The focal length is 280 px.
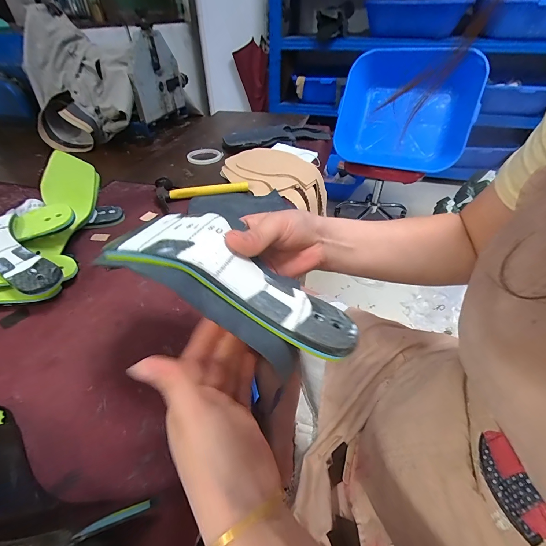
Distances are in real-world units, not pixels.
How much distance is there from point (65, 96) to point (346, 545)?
1098mm

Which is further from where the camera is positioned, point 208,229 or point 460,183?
point 460,183

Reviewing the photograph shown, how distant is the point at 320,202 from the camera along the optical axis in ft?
2.415

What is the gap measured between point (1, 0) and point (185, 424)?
1.676m

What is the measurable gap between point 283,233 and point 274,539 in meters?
0.201

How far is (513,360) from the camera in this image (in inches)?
5.83

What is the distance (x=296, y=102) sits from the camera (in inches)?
80.91

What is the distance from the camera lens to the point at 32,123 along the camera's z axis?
0.906m

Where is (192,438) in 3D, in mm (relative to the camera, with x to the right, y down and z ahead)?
(-49, 100, 172)

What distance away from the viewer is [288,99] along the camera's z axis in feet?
6.737

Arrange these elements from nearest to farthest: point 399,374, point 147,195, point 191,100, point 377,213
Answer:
point 399,374 < point 147,195 < point 191,100 < point 377,213

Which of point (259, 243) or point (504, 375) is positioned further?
point (259, 243)

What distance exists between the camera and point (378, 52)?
55.77 inches

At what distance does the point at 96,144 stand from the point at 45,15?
0.343m

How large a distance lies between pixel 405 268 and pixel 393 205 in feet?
5.534

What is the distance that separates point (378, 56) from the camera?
4.679 ft

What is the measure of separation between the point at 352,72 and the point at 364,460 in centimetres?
163.1

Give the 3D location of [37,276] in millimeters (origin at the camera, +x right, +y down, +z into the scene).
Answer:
(-304, 5, 368)

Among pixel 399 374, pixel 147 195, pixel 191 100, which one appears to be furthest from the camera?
pixel 191 100

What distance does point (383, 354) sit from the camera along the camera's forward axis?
0.386 meters

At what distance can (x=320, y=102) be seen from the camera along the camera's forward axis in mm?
1976

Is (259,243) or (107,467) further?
(107,467)

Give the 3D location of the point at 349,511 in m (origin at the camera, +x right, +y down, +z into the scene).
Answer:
(0.080, 0.250, 0.299)
